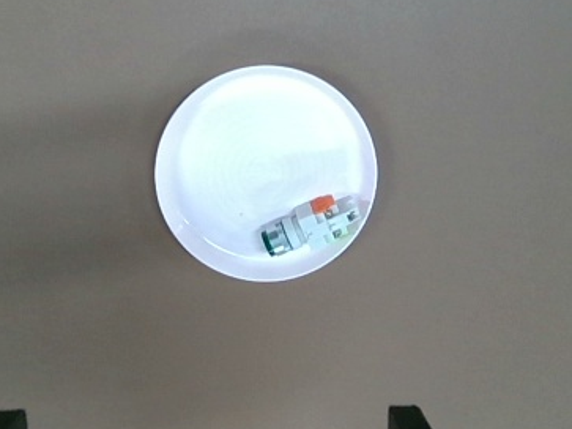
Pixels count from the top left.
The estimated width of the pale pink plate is nineteen centimetres.
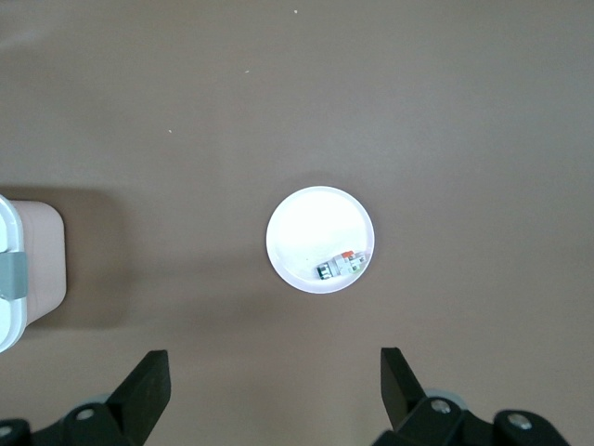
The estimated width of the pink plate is nineteen centimetres.
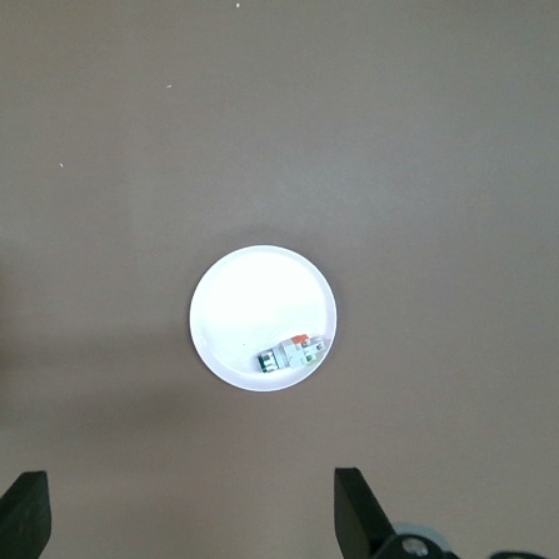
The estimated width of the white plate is nineteen centimetres.
